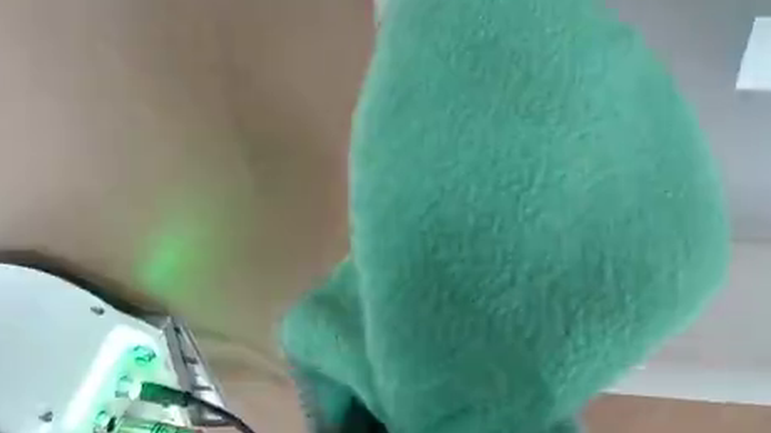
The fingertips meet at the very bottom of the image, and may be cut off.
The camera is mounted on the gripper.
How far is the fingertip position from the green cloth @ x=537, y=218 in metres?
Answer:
roughly 0.060 m
